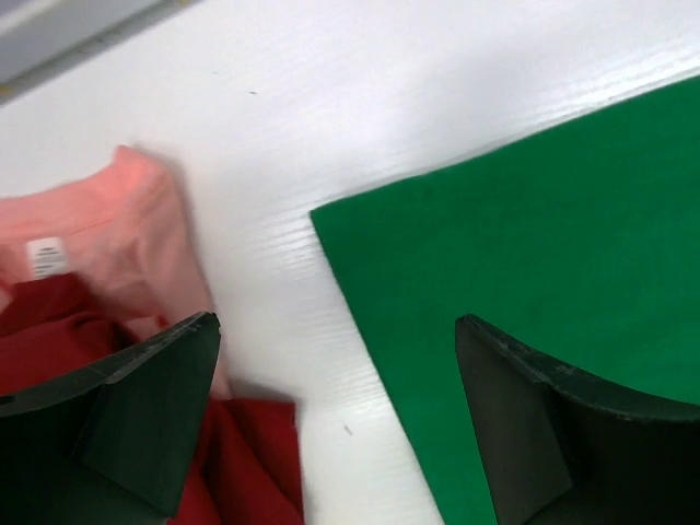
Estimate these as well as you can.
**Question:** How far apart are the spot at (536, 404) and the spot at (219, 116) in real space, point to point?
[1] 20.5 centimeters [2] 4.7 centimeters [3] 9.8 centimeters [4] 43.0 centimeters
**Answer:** [1] 20.5 centimeters

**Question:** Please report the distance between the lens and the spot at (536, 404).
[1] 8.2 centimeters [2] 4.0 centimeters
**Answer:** [1] 8.2 centimeters

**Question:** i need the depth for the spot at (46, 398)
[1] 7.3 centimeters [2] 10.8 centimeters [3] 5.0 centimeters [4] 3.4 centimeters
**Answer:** [1] 7.3 centimeters

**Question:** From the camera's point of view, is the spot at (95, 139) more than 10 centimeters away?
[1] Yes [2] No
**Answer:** [1] Yes

